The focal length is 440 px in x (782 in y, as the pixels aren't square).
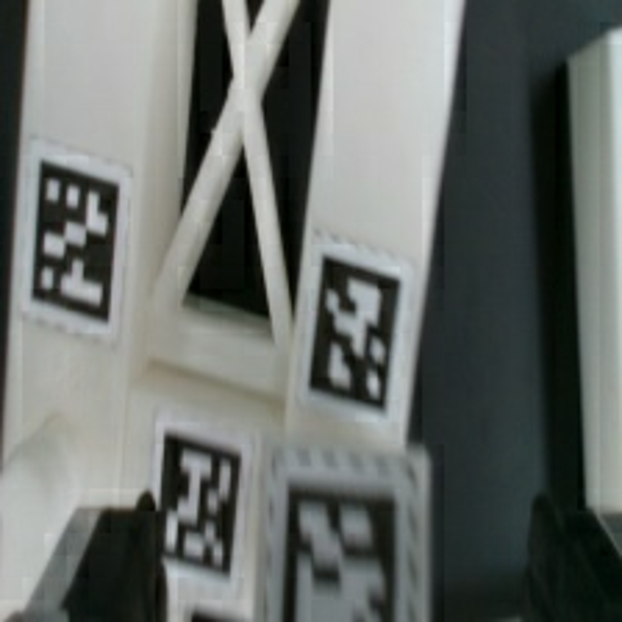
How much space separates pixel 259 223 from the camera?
0.11m

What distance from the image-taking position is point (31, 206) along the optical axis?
0.10 meters

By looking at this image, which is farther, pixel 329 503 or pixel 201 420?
pixel 201 420

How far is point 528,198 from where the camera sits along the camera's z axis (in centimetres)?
20.1

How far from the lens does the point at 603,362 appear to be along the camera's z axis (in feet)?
0.62

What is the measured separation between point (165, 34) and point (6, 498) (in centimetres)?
6.6

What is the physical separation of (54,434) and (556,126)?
0.20 m

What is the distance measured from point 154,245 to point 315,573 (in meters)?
0.07

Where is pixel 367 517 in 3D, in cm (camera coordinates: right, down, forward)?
(0.9, 2.0, 7.5)

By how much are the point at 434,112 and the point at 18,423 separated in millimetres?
106

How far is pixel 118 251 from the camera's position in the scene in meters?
0.10

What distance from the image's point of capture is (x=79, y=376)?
104mm

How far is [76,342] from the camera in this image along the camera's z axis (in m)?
0.10

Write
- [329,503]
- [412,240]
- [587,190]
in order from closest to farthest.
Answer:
[329,503], [412,240], [587,190]

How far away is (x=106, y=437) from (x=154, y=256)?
27 millimetres

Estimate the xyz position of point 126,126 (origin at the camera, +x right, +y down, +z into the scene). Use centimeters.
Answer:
(-4.3, -2.3, 10.0)

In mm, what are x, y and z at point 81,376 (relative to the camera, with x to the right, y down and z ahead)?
(-55, 9, 104)

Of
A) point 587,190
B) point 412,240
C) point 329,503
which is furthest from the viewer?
point 587,190

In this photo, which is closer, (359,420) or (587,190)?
(359,420)

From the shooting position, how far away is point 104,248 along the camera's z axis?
0.10 metres

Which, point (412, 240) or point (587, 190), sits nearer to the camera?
point (412, 240)

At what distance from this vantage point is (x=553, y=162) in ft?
0.65
